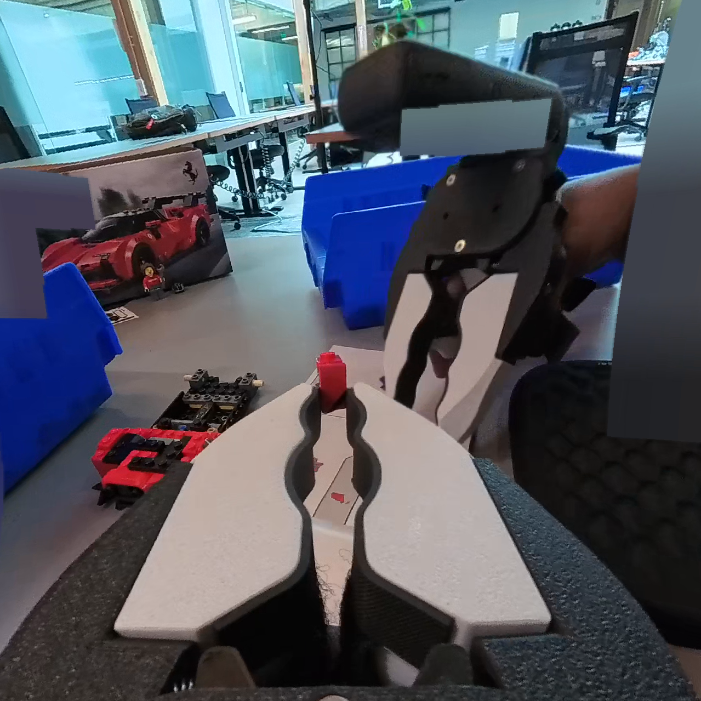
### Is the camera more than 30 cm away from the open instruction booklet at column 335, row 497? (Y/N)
N

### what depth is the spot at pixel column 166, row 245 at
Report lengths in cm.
55.2 cm

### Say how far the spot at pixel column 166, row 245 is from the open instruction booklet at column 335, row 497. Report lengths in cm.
43.8 cm

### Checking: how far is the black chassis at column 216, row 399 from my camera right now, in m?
0.311 m

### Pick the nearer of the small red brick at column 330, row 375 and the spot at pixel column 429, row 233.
the small red brick at column 330, row 375

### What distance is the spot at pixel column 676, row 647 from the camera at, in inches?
5.8 in

